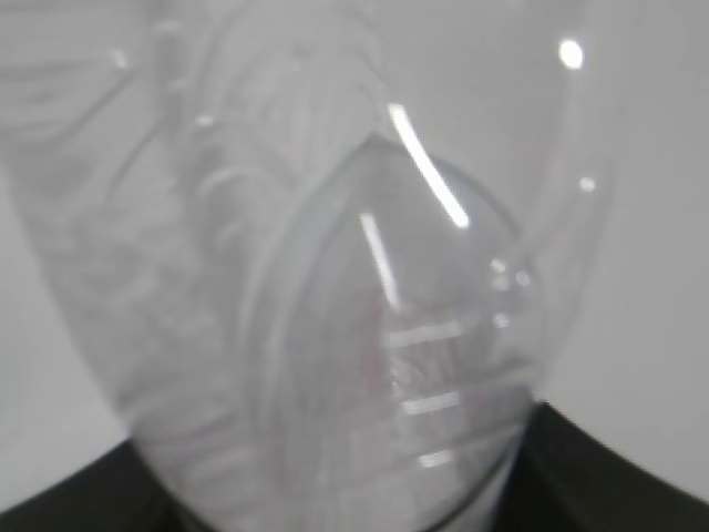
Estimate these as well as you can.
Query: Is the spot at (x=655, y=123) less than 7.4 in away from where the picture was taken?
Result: no
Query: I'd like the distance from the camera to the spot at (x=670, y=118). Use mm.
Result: 344
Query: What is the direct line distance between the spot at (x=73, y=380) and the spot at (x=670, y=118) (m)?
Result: 0.398
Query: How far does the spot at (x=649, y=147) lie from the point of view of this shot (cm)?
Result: 34.0
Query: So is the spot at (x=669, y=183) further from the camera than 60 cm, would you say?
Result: no
